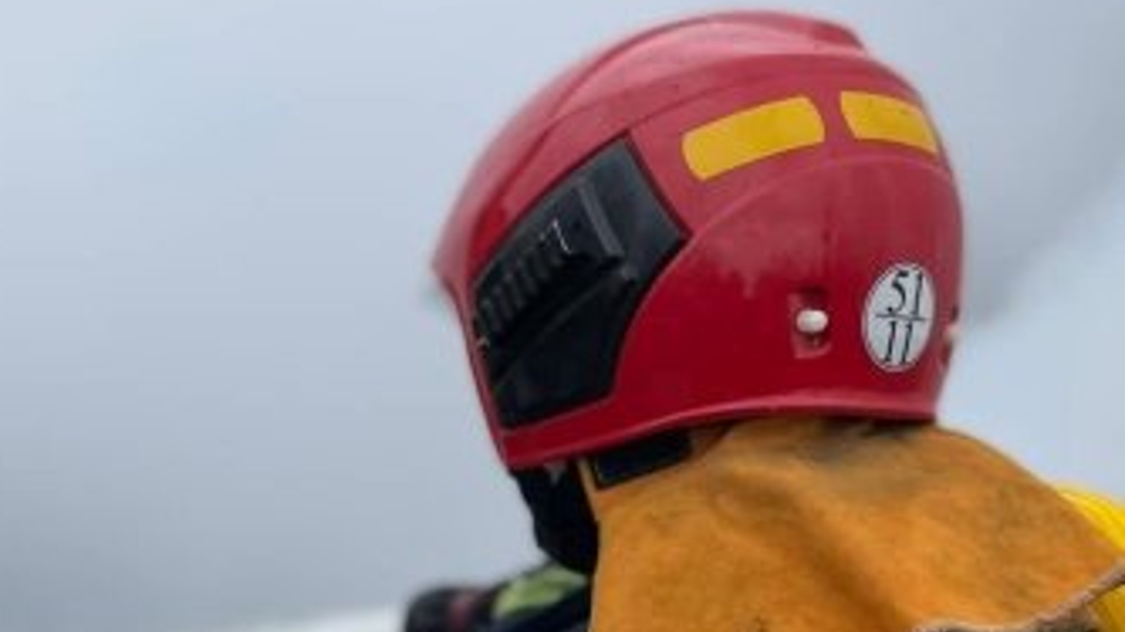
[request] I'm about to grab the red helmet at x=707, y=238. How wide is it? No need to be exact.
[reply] That'd be about 27 cm.
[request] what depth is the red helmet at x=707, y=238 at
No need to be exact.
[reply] About 132 cm.
